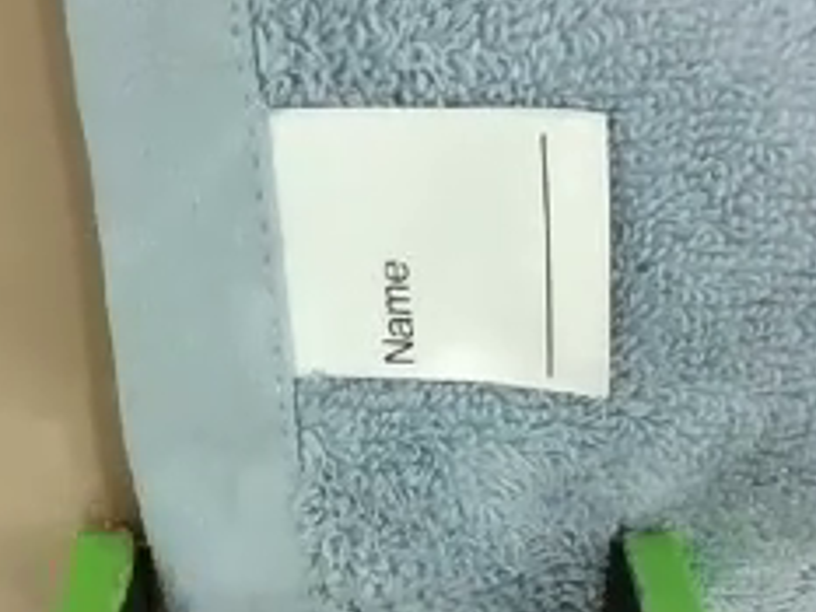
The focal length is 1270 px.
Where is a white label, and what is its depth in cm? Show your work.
Location: (443, 232)
Edges: (285, 253), (607, 253)
Apparent size = 607 - 285 = 322 px
Physical size: about 3.4 cm
Depth = focal length * physical size / apparent size = 1270 * 3.4 / 322 = 13.4 cm
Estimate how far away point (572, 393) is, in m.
0.14
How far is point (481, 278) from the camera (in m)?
0.13
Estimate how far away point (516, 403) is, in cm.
14.0
